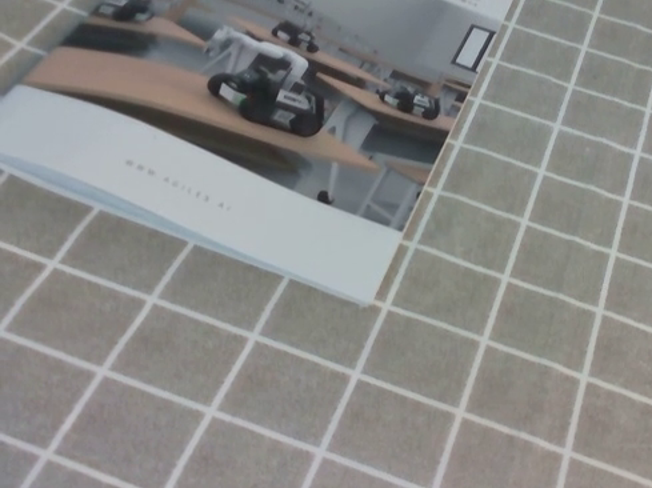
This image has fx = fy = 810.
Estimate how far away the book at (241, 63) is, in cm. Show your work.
Real size ≈ 20.9 cm
Opposite edges: (98, 7), (444, 143)
Apparent size = √((444 - 98)² + (143 - 7)²) = 372 px
Depth = focal length · real size / apparent size = 810 · 20.9 / 372 = 45.5 cm
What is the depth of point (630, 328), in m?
0.40
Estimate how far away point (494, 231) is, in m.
0.42
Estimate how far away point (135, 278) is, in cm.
37.0
